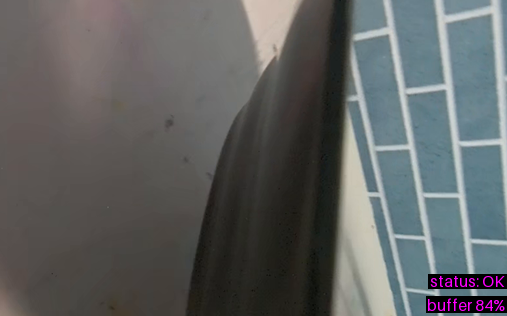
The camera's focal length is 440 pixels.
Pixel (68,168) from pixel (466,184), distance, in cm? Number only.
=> 45.9
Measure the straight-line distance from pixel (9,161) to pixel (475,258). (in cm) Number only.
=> 55.1
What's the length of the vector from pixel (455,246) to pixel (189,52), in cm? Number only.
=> 45.6
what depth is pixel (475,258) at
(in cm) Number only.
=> 55.6
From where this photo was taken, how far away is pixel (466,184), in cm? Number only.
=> 50.5
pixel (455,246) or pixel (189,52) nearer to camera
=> pixel (189,52)
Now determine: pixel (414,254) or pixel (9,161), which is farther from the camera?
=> pixel (414,254)
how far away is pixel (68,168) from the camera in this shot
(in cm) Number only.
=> 15.2
